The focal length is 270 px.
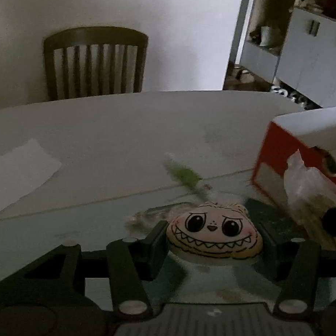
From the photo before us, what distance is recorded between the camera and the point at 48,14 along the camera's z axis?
899 mm

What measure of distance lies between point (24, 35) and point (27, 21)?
62 millimetres

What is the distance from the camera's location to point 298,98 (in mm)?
2344

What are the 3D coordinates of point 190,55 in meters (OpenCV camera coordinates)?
(0.100, -0.556, 1.271)

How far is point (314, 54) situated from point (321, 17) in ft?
1.164

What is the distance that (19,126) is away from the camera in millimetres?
448

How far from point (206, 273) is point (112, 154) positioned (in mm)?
228

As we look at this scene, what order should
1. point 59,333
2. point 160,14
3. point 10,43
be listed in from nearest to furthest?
point 59,333, point 10,43, point 160,14

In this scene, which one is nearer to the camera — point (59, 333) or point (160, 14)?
point (59, 333)

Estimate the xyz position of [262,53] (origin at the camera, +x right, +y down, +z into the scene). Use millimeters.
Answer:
(974, -1225, 2602)

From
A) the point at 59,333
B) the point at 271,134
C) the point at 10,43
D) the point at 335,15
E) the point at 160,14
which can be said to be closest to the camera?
the point at 59,333

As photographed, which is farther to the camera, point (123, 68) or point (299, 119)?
point (123, 68)

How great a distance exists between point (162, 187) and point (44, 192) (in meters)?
0.161

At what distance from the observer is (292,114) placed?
1.132 feet

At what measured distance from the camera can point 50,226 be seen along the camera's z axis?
0.979ft

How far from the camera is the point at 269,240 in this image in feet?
0.372

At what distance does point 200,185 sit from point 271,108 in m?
0.353

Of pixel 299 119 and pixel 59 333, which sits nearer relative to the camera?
pixel 59 333

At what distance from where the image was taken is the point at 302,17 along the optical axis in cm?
200.9

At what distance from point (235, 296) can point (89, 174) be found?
0.810 ft

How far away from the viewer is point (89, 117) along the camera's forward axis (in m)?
0.488

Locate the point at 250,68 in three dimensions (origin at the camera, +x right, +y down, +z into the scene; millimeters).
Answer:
(907, -1134, 2843)

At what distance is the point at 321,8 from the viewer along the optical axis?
6.562 ft
